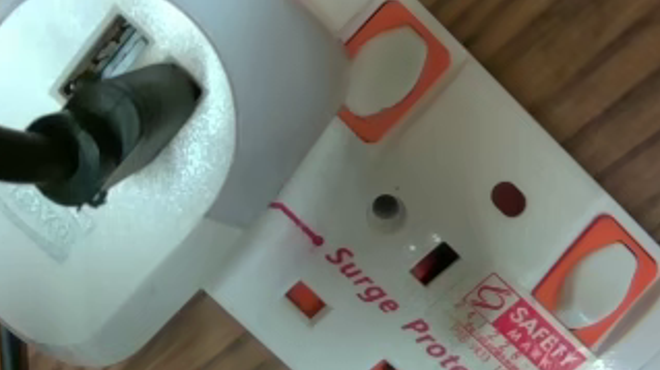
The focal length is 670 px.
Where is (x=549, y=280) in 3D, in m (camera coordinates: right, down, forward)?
(0.039, 0.017, 0.123)

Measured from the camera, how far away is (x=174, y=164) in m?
0.09

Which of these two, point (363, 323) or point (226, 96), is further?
point (363, 323)

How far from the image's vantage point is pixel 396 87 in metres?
0.12

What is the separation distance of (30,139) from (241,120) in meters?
0.03

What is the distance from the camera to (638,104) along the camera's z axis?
5.52 inches

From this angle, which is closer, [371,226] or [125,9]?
[125,9]

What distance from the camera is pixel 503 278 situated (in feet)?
0.40

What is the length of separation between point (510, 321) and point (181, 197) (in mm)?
68

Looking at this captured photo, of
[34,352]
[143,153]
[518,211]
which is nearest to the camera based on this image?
[143,153]

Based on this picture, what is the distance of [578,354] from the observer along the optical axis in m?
0.12

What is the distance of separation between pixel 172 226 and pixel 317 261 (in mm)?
42

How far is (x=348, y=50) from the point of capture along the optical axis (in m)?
0.12

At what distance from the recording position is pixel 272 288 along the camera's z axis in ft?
0.42

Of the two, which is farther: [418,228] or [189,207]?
[418,228]

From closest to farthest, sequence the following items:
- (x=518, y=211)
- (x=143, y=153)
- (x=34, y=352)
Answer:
(x=143, y=153)
(x=518, y=211)
(x=34, y=352)

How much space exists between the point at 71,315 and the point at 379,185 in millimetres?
56

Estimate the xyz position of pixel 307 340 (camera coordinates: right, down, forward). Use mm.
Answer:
(-5, 30, 129)

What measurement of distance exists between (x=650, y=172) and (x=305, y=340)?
7.8 cm

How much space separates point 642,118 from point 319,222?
0.227 feet

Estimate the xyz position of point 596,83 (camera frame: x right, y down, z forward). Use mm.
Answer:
(52, -20, 139)

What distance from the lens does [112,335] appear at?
96mm

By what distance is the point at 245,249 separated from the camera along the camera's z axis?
0.12 metres
